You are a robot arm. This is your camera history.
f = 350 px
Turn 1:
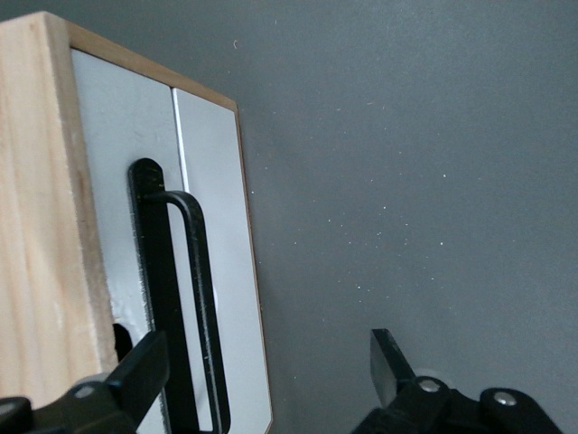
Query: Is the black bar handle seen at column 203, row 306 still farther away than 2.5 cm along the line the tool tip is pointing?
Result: Yep
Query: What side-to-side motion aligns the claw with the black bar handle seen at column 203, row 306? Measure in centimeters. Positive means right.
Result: -4
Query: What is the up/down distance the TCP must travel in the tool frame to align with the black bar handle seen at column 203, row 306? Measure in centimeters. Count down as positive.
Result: -1
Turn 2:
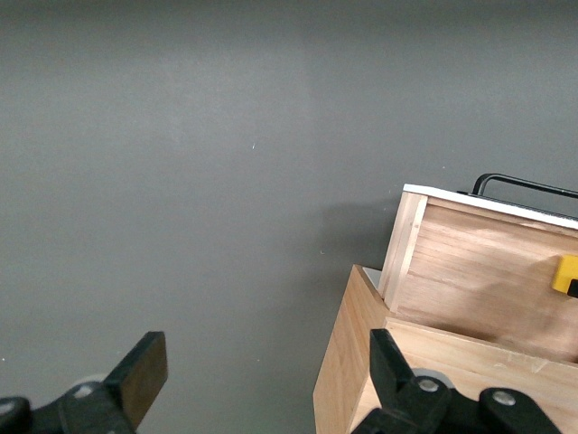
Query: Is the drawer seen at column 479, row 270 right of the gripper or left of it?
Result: right
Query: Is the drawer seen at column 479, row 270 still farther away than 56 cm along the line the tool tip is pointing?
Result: Nope
